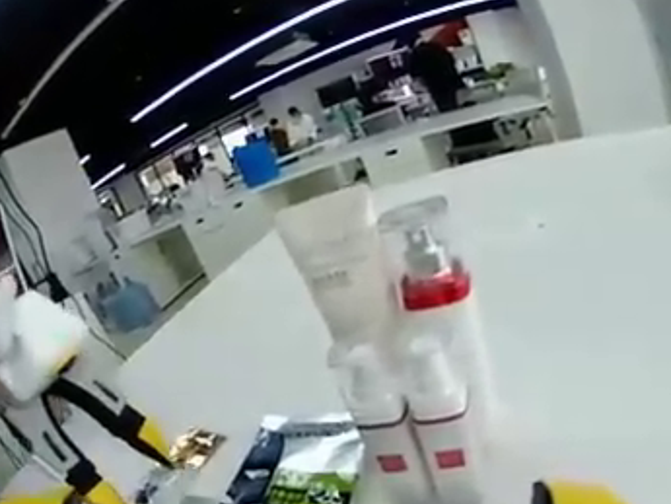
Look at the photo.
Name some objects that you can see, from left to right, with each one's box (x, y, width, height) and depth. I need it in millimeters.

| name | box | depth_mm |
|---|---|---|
| gold foil packet | [169, 428, 57, 43] | 384 |
| white squeeze tube | [276, 185, 119, 156] | 220 |

